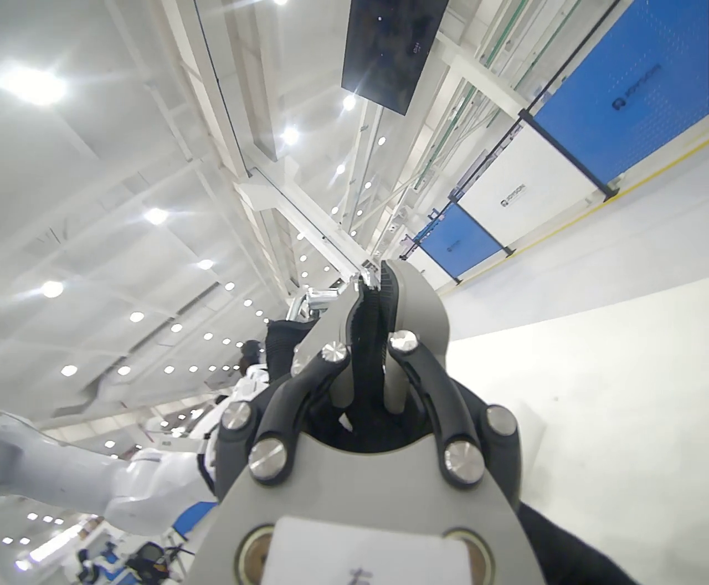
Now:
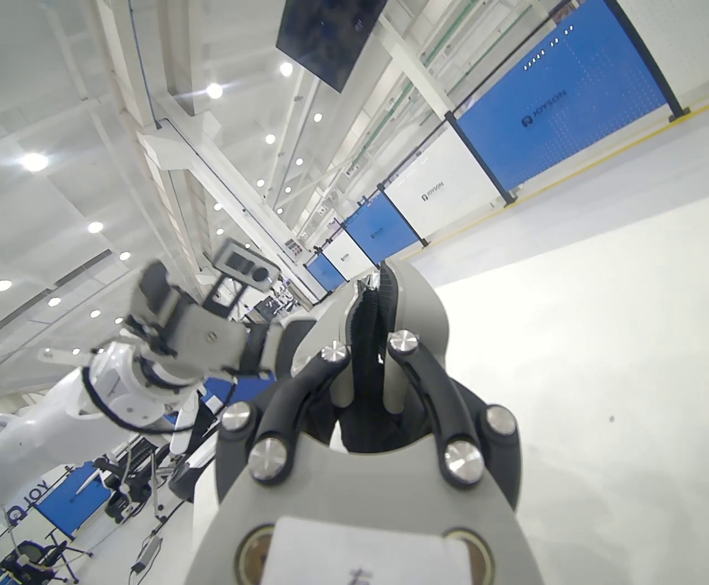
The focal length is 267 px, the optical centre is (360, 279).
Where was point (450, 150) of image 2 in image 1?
[529, 149]
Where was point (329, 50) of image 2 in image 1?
[387, 77]
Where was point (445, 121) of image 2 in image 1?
[520, 119]
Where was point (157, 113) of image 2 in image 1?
[247, 164]
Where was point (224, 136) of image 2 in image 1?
[302, 174]
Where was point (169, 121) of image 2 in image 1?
[258, 169]
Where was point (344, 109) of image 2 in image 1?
[406, 128]
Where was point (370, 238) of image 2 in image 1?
[447, 252]
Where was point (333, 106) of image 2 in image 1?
[395, 127]
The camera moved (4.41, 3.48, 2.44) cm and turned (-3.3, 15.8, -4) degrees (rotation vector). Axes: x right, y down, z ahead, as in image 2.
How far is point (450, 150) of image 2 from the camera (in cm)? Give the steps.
Same point in image 1: (529, 149)
Lens distortion: small
Without the rotation = (529, 149) rotated by (3.3, -15.8, 4) degrees = (450, 156)
Disparity in y = 156 − 150 = 6 px, too small to triangulate
Depth by eye ≈ 310.2 cm
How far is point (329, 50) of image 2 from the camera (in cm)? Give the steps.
Same point in image 1: (387, 77)
Lens distortion: too large to triangulate
Depth by eye ≈ 276.2 cm
